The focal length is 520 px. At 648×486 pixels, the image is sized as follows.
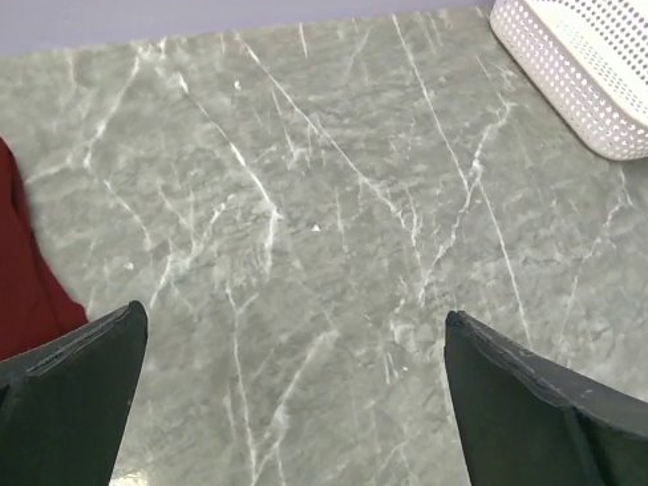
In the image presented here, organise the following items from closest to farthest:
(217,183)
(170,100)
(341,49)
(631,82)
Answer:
(217,183)
(170,100)
(341,49)
(631,82)

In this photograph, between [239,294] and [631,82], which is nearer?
[239,294]

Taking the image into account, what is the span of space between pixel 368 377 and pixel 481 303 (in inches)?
5.91

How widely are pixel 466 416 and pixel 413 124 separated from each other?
0.54 metres

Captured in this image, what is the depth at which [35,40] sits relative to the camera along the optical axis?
0.53m

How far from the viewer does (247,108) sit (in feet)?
1.87

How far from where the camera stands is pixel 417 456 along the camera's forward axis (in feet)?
1.38

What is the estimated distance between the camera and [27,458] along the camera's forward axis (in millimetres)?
87

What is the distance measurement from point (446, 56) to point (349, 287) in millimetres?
405

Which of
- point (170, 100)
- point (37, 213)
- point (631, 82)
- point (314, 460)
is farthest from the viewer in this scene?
point (631, 82)

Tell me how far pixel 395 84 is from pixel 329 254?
0.909 feet

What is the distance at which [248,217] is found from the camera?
49.7 cm

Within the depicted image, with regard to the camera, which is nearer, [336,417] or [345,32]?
[336,417]

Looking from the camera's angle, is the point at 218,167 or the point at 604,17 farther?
the point at 604,17

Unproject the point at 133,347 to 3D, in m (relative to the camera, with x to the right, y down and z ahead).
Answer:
(-0.051, 0.028, 0.138)

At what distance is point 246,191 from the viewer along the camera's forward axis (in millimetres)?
512

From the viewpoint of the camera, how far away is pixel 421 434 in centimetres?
43.0

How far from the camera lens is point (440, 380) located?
0.46m

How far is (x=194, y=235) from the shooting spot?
18.56 inches

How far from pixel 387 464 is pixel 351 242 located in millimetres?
207

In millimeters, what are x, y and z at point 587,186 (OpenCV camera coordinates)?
(331, -71, 658)

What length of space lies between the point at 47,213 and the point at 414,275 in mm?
342

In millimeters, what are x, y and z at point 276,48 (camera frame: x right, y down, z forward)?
(-57, -235, 635)
